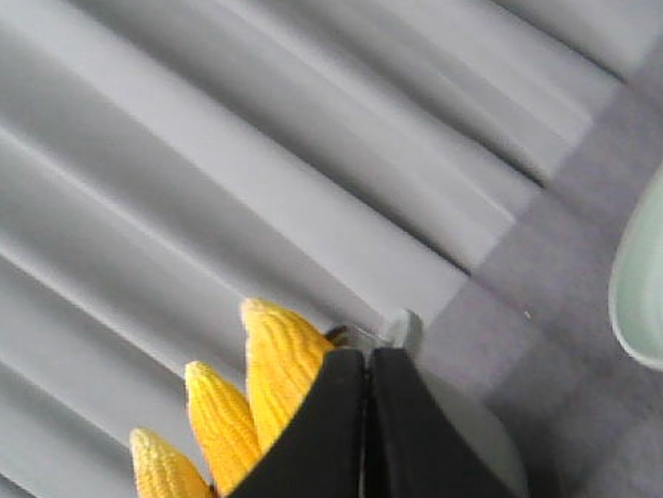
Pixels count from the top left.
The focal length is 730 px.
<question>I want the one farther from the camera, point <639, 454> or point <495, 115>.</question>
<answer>Point <495, 115>.</answer>
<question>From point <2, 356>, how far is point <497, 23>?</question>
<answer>Roughly 27.9 in.</answer>
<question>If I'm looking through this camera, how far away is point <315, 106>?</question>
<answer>Roughly 31.1 in.</answer>
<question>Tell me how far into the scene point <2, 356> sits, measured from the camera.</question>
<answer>Roughly 37.2 in.</answer>
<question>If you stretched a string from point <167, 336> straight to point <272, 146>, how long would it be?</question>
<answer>Roughly 10.7 in.</answer>
